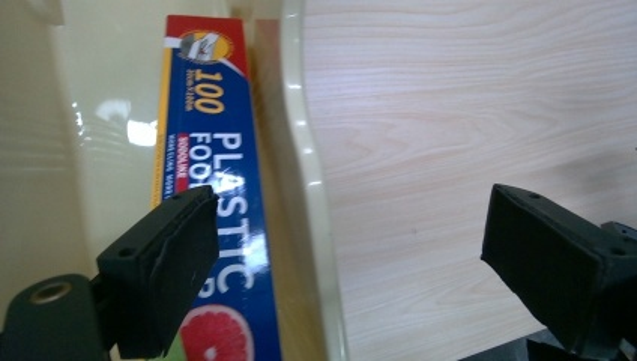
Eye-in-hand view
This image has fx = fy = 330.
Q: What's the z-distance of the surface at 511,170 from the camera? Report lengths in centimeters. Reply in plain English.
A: The surface at 511,170 is at a depth of 36.0 cm.
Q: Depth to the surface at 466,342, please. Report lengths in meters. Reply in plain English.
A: The distance from the camera to the surface at 466,342 is 0.351 m.
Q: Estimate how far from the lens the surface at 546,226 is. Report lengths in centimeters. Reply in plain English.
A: The z-distance from the camera to the surface at 546,226 is 7.4 cm.
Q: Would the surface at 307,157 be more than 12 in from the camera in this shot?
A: no
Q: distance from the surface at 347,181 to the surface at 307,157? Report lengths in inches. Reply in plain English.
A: The segment joining the surface at 347,181 and the surface at 307,157 has a length of 6.7 in.
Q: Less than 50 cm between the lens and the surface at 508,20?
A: yes
